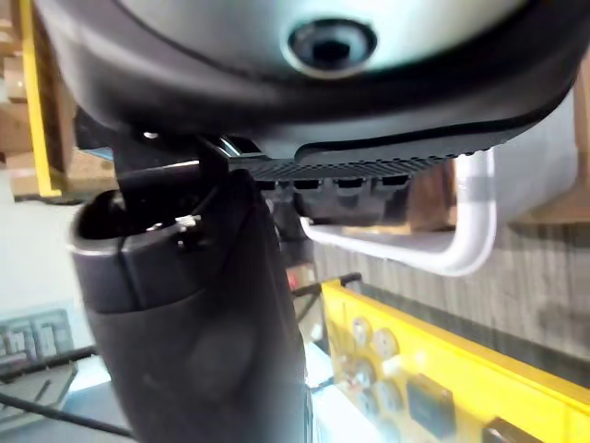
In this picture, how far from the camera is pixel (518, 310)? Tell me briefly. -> About 27.6 inches from the camera.
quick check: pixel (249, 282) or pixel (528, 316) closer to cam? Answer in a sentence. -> Pixel (249, 282) sits closer.
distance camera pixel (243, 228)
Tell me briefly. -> Approximately 2.5 inches.
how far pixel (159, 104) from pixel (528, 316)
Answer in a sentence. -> My estimate is 35.2 inches.
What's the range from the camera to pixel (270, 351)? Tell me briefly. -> Approximately 2.7 inches.
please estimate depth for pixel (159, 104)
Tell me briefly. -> About 2.1 inches from the camera.
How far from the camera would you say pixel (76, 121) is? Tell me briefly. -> About 2.5 inches from the camera.
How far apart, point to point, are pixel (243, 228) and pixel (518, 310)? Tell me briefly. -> 34.4 inches
